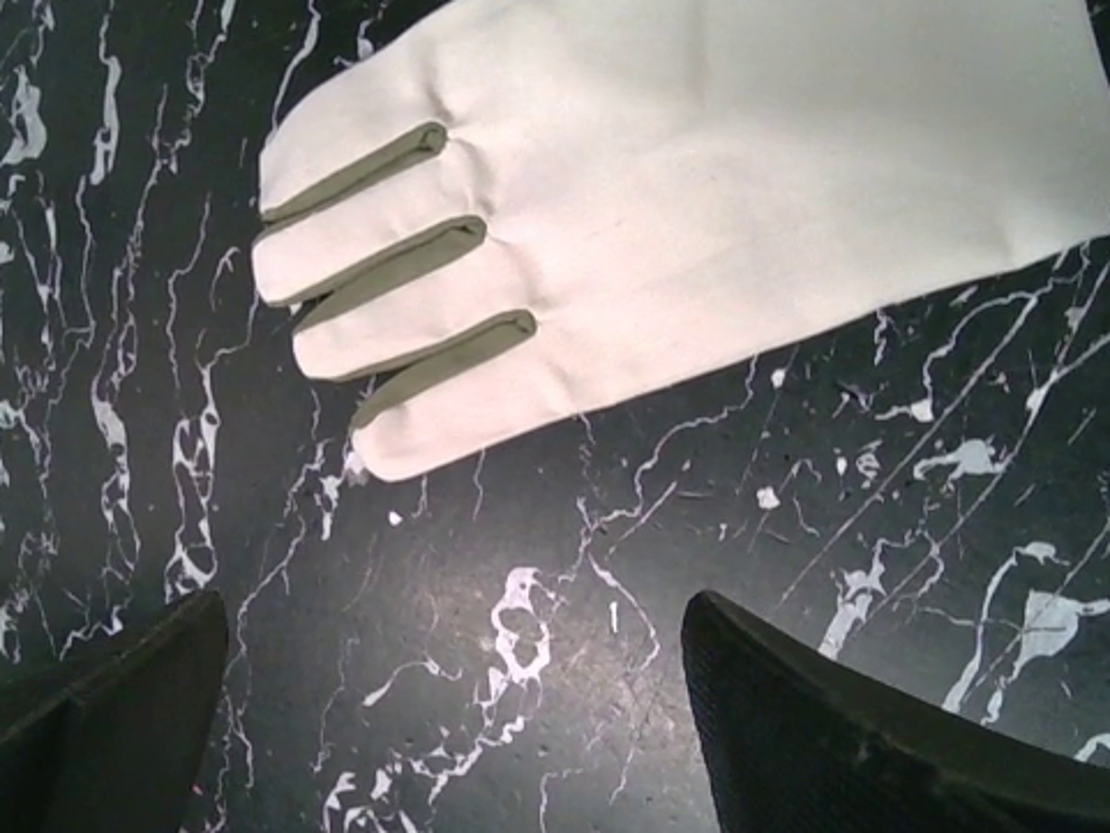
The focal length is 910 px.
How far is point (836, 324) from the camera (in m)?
0.25
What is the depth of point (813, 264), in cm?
24.7
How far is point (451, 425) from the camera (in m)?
0.31
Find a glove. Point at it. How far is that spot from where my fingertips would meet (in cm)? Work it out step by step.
Where the fingertips would meet: pixel (454, 611), depth ≈ 14.9 cm
Glove: pixel (670, 153), depth ≈ 25.9 cm
Ahead = object depth - fingertip depth = 25.9 - 14.9 = 11.0 cm
Right of the fingertips ≈ 6.0 cm
Down from the fingertips ≈ -11.7 cm
Total distance = √(ahead² + right² + down²) = √(11.0² + 6.0² + (-11.7)²) = 17.1 cm
